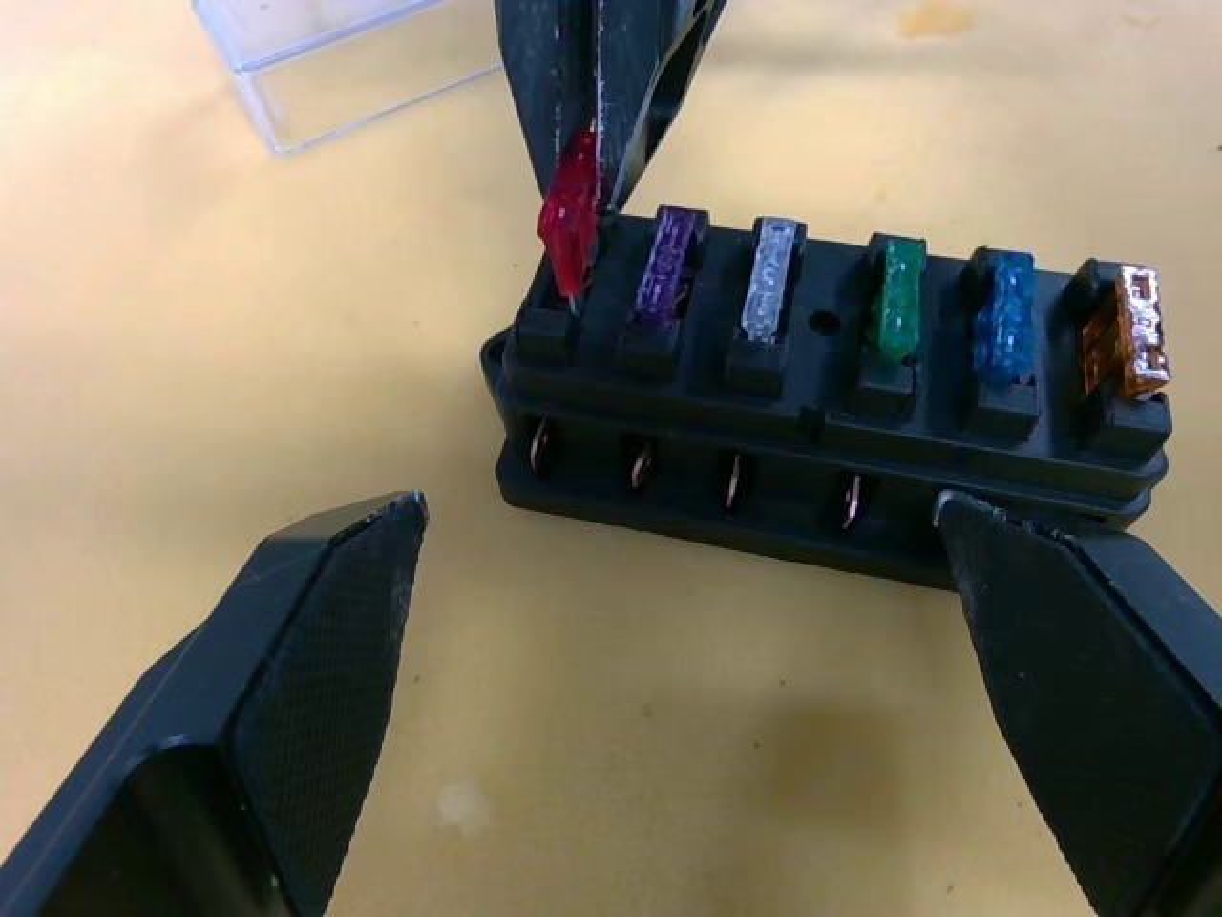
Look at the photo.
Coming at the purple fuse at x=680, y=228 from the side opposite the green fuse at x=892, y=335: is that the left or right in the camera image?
left
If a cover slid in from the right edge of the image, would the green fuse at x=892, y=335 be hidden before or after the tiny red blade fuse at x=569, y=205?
before
